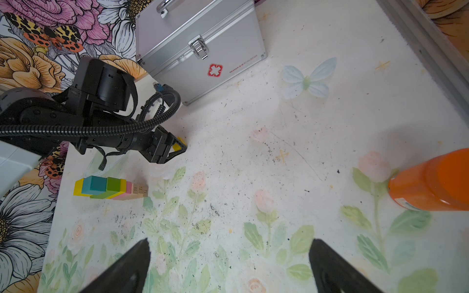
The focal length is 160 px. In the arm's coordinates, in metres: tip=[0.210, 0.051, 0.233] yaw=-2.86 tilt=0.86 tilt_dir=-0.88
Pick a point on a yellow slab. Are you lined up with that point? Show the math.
Yellow slab: at (124, 182)
Going straight down, the gripper lands at: (281, 222)
Offset right in the picture ≈ -0.356 m
Offset up in the picture ≈ 0.080 m
Picture right, in the arm's axes = (cos(yaw), sin(yaw)) = (cos(-2.86), sin(-2.86)) = (-0.961, -0.278)
Picture up, in the arm's axes = (-sin(yaw), cos(yaw)) = (0.278, -0.961)
Move = offset right · picture right + offset up · picture up = -0.356 · (-0.961, -0.278) + 0.080 · (0.278, -0.961) = (0.364, 0.022) m
New position = tip + move = (0.210, 0.051) + (0.364, 0.022) = (0.574, 0.073) m
Distance to move = √(0.364² + 0.022²) = 0.365 m
Lined up (within 0.02 m)? 0.365 ≥ 0.02, so no
